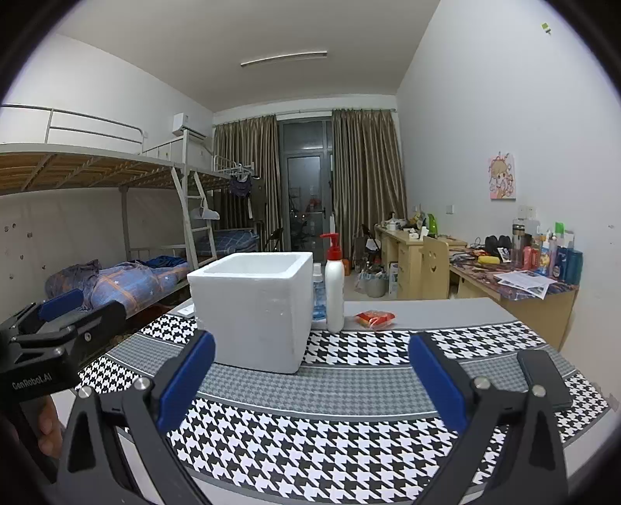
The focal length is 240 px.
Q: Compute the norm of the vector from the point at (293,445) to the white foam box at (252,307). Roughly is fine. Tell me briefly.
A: I get 0.19 metres.
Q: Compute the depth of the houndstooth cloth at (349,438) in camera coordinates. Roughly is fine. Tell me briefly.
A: It's roughly 0.22 metres from the lens.
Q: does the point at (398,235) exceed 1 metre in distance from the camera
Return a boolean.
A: True
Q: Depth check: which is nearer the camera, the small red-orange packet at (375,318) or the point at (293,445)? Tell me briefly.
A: The point at (293,445), I think.
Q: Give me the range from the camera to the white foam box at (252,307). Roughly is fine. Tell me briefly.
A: Looks like 0.32 metres.
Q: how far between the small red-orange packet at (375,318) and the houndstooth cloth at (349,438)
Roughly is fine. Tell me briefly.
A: Just about 0.29 metres.
